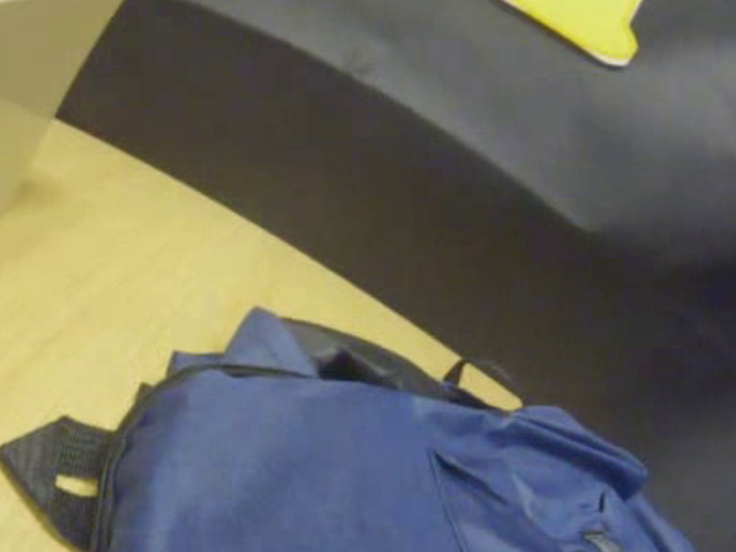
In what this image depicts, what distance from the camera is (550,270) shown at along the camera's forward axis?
1.958 ft

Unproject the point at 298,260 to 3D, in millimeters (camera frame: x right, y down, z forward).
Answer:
(-65, -17, 598)

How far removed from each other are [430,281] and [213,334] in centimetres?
30.3

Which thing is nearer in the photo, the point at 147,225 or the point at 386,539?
the point at 386,539

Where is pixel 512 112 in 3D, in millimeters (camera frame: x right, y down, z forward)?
(142, -180, 560)

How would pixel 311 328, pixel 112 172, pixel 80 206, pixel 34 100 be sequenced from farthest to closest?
pixel 112 172
pixel 80 206
pixel 311 328
pixel 34 100

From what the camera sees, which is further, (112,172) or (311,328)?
(112,172)

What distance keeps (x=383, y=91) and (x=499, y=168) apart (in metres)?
0.13

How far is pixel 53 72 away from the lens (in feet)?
0.93

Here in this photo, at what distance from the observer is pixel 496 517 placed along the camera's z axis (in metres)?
0.26

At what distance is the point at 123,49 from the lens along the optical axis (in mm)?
584

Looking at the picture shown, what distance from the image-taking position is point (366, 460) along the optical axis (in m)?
0.24

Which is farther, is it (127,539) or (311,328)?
(311,328)

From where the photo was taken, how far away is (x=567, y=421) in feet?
1.24

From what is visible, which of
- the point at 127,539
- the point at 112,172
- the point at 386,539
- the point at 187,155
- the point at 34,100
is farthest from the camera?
the point at 187,155

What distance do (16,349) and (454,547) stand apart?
215 mm

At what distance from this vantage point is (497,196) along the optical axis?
57.9 cm

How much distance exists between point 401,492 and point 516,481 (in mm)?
96

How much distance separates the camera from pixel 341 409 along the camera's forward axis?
26.1cm

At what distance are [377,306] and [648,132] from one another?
1.136 feet

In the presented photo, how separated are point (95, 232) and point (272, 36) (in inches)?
11.88

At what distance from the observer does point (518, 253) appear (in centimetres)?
59.7

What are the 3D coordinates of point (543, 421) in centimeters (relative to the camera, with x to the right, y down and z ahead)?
(10.9, 9.0, 35.7)
